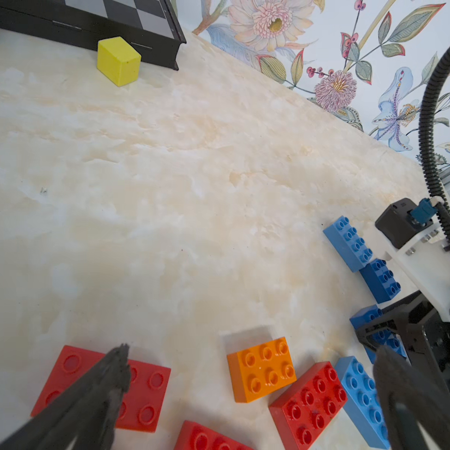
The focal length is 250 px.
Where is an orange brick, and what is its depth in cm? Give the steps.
Location: (259, 366)
Endpoints: (232, 380), (292, 361)
Apparent span = sqrt((292 - 232)^2 + (380 - 361)^2) = 63 px
Real span: about 4.9 cm
Depth = focal length * real span / apparent span = 250 * 4.9 / 63 = 19.4 cm
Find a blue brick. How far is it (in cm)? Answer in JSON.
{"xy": [349, 244], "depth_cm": 31.8}
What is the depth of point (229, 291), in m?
0.227
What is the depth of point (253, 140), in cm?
35.1
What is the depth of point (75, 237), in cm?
18.6
